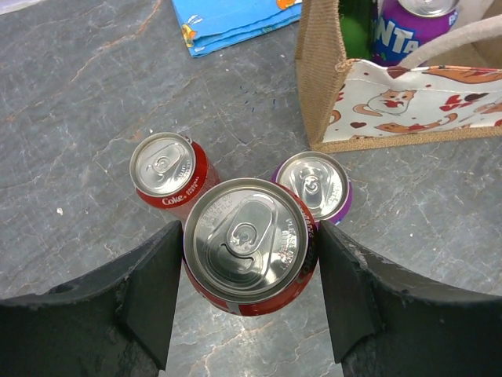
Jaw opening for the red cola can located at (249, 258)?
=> 0.055 m
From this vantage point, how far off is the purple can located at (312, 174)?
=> 0.229 m
